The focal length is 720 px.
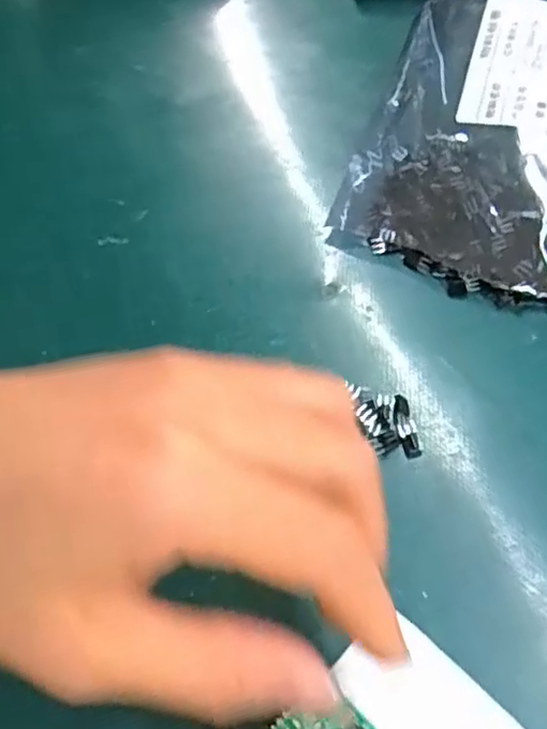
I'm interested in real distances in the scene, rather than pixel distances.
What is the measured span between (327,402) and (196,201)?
0.189m

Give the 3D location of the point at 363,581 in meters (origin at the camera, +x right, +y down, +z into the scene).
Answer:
(0.019, 0.046, 0.162)

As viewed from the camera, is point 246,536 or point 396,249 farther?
point 396,249

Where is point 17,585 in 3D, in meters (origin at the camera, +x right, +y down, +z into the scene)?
(-0.050, 0.042, 0.147)

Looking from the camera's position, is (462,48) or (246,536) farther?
(462,48)

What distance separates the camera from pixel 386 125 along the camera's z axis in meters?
0.325

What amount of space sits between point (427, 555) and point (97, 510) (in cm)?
12.6

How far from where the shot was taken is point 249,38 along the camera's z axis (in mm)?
405

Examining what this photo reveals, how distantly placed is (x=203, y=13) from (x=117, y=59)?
0.068 m

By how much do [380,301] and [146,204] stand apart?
12.4 cm

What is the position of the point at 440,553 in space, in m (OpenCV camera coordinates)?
(0.052, 0.058, 0.233)

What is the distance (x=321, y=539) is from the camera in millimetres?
156

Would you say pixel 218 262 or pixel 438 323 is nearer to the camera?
pixel 438 323

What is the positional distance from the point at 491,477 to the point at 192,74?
277mm

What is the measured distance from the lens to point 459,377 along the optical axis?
10.66 inches

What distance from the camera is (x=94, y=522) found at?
142mm

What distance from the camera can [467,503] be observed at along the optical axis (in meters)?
0.241

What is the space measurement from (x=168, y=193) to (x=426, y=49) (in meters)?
0.144

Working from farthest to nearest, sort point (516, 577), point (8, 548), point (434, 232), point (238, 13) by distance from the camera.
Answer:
point (238, 13), point (434, 232), point (516, 577), point (8, 548)

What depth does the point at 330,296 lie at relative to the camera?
0.297 metres

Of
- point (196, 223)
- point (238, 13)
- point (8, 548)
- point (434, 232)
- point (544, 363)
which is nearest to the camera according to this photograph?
point (8, 548)

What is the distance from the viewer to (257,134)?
14.12 inches

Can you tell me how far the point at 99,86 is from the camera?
1.262 ft
